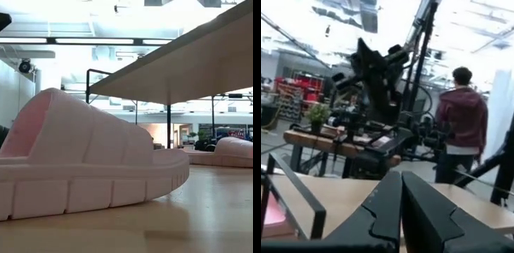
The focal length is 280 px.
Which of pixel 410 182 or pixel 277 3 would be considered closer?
pixel 410 182

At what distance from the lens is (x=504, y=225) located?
434 mm

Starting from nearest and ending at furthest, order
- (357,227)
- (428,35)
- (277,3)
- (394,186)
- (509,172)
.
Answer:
(357,227)
(394,186)
(509,172)
(428,35)
(277,3)

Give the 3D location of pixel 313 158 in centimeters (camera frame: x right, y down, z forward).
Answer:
(-54.7, 23.8, 202.5)

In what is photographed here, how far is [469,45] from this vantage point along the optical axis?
4674 mm

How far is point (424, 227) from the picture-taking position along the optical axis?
7.2cm

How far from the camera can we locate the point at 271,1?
15.263 ft

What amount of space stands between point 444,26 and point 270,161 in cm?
459.4

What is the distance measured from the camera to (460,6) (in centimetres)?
406.8

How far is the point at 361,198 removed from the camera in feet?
1.297

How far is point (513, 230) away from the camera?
440 mm

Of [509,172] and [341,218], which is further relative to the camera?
[509,172]

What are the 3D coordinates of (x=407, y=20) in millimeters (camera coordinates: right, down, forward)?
(328, -1751, 4636)

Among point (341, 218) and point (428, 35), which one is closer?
point (341, 218)

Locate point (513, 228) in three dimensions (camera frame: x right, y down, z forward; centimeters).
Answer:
(20.2, 16.4, 43.9)

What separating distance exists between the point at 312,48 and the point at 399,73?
15.572ft

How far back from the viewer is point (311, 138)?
1.752 m

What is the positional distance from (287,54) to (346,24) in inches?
46.68

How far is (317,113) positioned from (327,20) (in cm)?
347.4

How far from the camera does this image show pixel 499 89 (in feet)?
13.986

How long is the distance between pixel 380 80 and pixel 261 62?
16.154ft

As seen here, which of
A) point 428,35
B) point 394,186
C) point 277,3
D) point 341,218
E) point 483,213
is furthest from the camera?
point 277,3

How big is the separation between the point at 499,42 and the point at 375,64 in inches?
173.71
